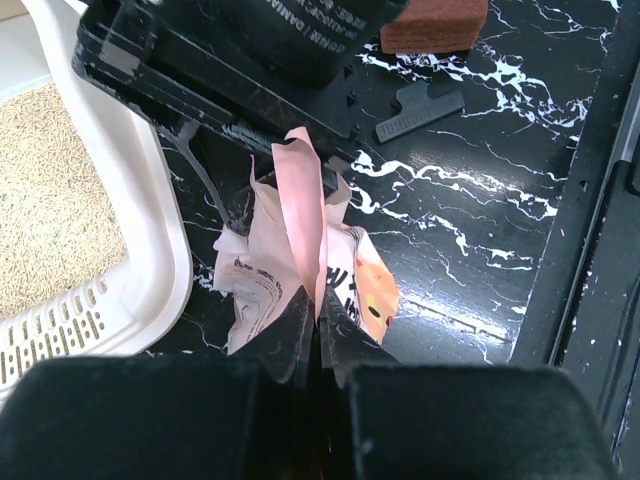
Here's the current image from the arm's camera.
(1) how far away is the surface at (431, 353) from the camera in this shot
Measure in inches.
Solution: 14.6 in.
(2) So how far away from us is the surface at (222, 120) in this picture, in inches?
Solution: 5.1 in.
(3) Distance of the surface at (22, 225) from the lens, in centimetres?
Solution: 40.5 cm.
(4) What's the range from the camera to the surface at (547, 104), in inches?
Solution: 16.2 in.
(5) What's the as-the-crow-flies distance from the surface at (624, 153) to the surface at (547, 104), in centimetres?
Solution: 9.1 cm.
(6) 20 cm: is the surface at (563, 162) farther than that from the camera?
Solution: Yes.
